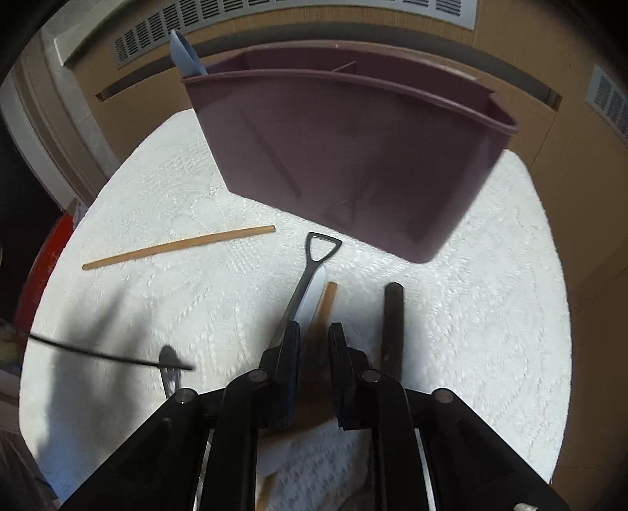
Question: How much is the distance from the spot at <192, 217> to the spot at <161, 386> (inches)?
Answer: 5.1 inches

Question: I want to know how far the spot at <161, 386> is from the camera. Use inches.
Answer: 4.5 inches

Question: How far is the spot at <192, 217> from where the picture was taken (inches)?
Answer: 6.9 inches

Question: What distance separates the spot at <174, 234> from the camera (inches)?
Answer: 6.7 inches

